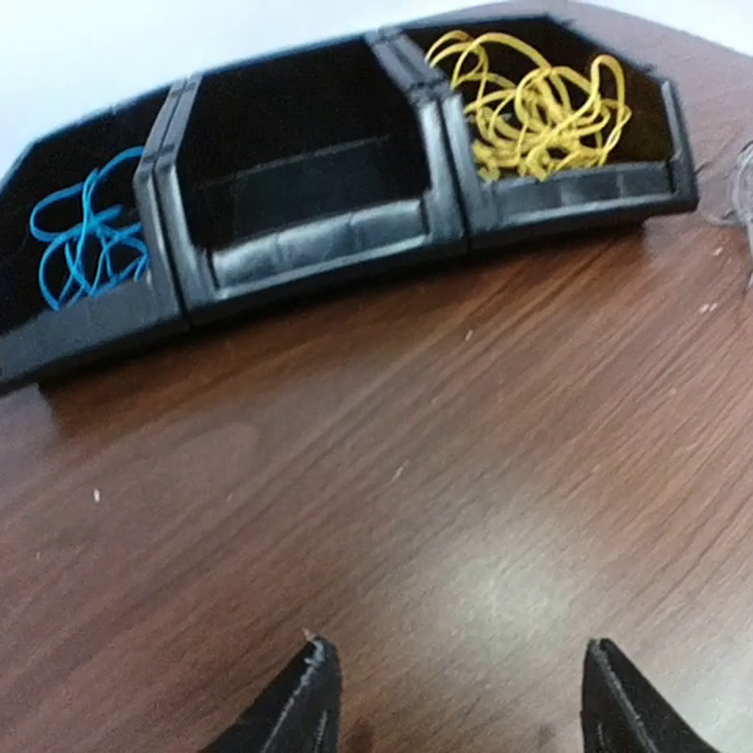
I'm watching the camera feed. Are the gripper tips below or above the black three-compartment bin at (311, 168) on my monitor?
below

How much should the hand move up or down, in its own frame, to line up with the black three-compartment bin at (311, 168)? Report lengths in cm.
8.9 cm up

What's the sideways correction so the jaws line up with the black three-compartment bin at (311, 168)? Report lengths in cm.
9.7 cm left

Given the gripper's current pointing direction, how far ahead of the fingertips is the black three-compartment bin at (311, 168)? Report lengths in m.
roughly 0.279 m

